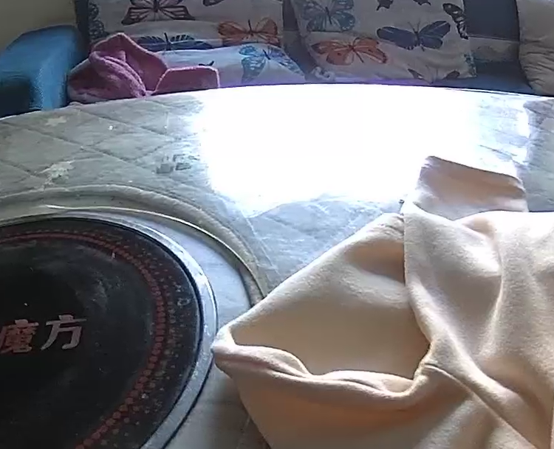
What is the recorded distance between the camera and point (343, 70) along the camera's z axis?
176.4 cm

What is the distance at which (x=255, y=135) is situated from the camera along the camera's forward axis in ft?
1.470

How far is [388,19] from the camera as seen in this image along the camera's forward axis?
1.769 m

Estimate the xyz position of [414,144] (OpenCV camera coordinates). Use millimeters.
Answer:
(111, -69, 442)

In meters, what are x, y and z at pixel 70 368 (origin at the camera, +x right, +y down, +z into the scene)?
(-0.094, 0.063, 0.231)

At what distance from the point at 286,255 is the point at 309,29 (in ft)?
5.289

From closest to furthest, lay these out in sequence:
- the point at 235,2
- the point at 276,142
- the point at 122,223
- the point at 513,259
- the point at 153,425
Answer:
the point at 153,425 → the point at 513,259 → the point at 122,223 → the point at 276,142 → the point at 235,2

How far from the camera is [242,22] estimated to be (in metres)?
1.705

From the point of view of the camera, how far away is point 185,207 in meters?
0.348

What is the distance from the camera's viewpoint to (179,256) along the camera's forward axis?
0.307 m

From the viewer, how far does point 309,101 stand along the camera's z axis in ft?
1.698

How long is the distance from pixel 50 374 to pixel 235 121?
0.301 metres

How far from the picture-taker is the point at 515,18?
1936 millimetres

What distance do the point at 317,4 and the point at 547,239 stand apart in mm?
1682

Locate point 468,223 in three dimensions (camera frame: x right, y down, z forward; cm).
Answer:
(10.4, -0.4, 28.9)

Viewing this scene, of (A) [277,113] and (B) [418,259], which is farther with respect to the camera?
(A) [277,113]

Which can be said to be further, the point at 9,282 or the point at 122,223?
the point at 122,223

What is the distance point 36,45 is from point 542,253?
5.106ft

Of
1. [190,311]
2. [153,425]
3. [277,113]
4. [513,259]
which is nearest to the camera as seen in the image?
[153,425]

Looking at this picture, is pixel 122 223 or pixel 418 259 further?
pixel 122 223

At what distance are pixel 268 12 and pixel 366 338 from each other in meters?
1.679

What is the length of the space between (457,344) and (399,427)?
4.7 centimetres

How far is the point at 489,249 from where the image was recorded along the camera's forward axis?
0.838 ft
